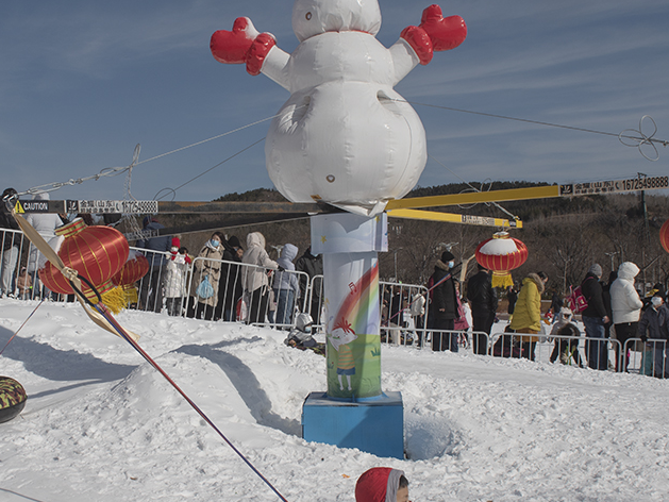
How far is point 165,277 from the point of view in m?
12.9

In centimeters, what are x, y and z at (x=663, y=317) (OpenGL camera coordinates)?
(521, -109, -1237)

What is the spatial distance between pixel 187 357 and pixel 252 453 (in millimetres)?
1712

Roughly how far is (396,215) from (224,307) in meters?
6.81

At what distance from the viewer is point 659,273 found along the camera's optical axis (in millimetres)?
38165

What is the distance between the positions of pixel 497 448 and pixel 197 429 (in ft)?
8.72

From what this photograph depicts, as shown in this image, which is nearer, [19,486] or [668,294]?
[19,486]

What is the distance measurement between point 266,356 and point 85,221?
2592 millimetres

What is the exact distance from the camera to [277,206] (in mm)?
6807

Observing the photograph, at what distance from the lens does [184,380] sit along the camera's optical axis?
6.80 meters

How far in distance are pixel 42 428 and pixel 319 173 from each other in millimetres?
3332

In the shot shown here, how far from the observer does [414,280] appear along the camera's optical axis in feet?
124

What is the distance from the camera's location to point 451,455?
6.40m

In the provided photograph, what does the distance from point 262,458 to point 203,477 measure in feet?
1.98

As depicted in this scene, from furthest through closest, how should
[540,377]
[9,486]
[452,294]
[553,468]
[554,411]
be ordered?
[452,294], [540,377], [554,411], [553,468], [9,486]

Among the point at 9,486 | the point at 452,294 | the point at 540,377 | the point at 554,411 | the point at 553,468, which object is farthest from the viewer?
the point at 452,294

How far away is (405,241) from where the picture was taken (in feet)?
135

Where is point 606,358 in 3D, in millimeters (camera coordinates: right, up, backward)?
(4530, -1839, -12845)

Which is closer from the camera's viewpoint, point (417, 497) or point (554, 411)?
point (417, 497)

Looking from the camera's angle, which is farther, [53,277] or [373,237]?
[53,277]

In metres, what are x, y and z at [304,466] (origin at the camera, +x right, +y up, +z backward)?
(-0.24, -1.73, -5.81)

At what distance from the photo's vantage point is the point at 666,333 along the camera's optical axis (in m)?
12.4

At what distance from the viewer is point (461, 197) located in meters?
7.06
